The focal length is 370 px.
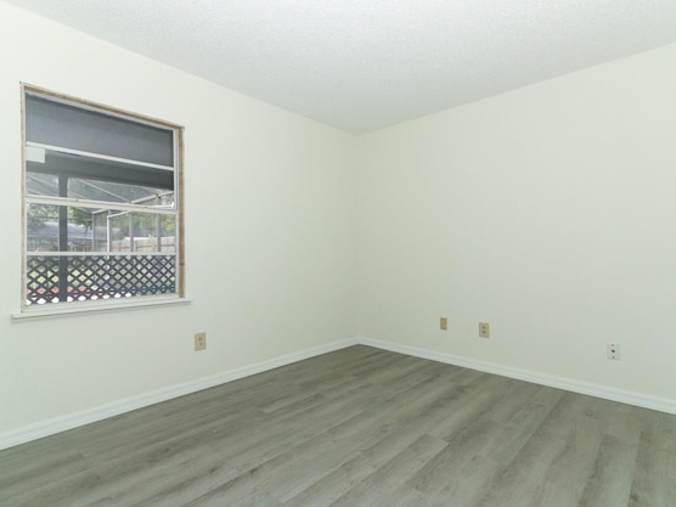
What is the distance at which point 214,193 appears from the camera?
9.51 feet

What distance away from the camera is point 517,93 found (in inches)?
117

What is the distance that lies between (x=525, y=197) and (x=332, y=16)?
197 centimetres

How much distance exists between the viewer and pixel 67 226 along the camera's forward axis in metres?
2.27

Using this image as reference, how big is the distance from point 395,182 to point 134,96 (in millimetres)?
2377

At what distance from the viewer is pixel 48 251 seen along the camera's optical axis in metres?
2.20

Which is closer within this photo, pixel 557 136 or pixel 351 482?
pixel 351 482

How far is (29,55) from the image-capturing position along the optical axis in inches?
82.0

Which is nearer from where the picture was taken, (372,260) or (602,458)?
(602,458)

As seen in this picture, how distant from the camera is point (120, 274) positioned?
251 cm

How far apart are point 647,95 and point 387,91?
1753 mm

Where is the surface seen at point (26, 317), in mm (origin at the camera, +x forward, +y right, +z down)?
(2061, -1703, 352)

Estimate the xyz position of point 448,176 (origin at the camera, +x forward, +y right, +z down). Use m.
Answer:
(3.41, 1.01, -0.70)

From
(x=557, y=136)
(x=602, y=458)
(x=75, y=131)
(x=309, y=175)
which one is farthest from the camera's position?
(x=309, y=175)

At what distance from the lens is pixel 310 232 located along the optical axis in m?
3.67

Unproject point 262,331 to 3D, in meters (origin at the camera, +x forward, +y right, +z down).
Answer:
(3.23, -0.65, 0.67)

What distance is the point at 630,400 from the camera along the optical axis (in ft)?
8.10

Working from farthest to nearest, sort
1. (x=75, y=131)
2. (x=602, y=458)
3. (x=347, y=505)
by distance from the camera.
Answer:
(x=75, y=131)
(x=602, y=458)
(x=347, y=505)

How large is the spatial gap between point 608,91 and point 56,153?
142 inches

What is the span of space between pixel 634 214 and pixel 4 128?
150 inches

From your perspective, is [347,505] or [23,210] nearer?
[347,505]

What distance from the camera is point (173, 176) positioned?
2750 millimetres

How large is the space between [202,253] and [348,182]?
73.6 inches
